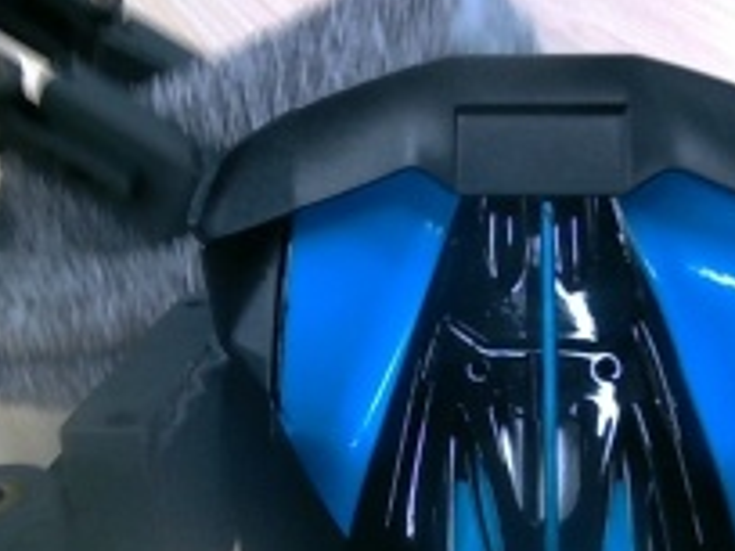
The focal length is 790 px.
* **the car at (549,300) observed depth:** 2.8 in
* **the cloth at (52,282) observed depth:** 6.0 in
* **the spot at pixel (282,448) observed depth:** 2.9 in
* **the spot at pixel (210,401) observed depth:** 2.9 in
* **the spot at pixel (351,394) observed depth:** 2.8 in
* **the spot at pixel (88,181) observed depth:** 5.9 in
